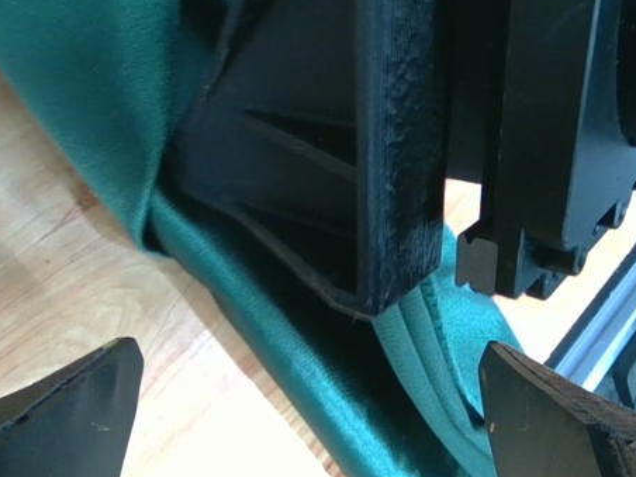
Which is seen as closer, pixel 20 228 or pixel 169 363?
pixel 20 228

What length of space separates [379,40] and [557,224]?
0.034 meters

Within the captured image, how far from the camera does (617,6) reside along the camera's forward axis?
7.2 cm

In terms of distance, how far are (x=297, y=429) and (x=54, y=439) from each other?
12.7 cm

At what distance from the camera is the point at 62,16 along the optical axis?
5.28 inches

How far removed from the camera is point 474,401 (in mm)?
191

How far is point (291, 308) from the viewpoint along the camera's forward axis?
17.6cm

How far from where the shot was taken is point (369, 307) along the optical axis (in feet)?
0.327

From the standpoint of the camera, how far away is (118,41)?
141 millimetres

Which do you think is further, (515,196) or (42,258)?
(42,258)

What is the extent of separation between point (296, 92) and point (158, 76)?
5.1cm

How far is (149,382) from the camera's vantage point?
0.584 ft

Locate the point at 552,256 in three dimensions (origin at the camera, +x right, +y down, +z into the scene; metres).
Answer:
(0.035, 0.003, 0.091)

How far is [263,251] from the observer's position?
0.170m

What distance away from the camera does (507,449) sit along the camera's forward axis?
0.127 m

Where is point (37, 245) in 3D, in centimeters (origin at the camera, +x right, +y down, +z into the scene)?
(-7.2, 0.2, 15.4)

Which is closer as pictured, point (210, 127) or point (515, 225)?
point (515, 225)

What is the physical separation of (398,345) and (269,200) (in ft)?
0.244

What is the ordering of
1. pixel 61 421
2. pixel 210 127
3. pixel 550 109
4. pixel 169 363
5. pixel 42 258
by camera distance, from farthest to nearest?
1. pixel 169 363
2. pixel 42 258
3. pixel 210 127
4. pixel 61 421
5. pixel 550 109

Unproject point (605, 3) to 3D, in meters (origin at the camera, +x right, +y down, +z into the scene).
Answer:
(0.032, -0.026, 0.069)

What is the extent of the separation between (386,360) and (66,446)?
12.2cm

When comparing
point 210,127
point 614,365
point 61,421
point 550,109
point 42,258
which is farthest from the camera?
point 614,365

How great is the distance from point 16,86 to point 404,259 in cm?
9.8
